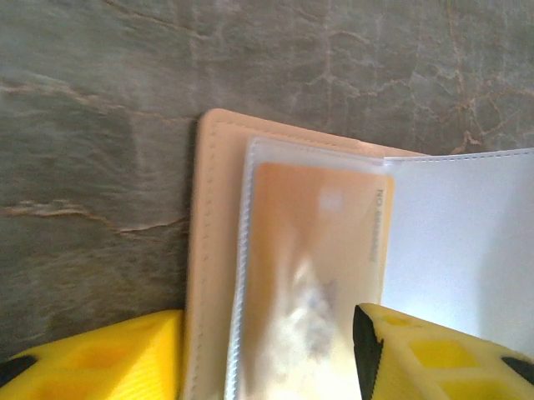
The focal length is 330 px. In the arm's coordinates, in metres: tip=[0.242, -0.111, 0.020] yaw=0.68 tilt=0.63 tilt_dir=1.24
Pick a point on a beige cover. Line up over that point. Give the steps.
Beige cover: pixel (225, 131)
Where the gripper would land: (259, 315)
Error right in the picture ≈ -0.007 m
Error up in the picture ≈ 0.055 m
Picture right, in the arm's axes = (cos(yaw), sin(yaw)) = (cos(0.68), sin(0.68)) = (0.778, 0.629)
Picture up, in the arm's axes = (-sin(yaw), cos(yaw)) = (-0.629, 0.778)
Move = error right × picture right + error up × picture up = -0.007 × (0.778, 0.629) + 0.055 × (-0.629, 0.778) = (-0.040, 0.038) m
Target = tip + move = (0.242, -0.111) + (-0.040, 0.038) = (0.202, -0.073) m
Distance to move = √((-0.040)² + 0.038²) = 0.055 m
Lined up to begin with (within 0.02 m)? 0.055 ≥ 0.02, so no
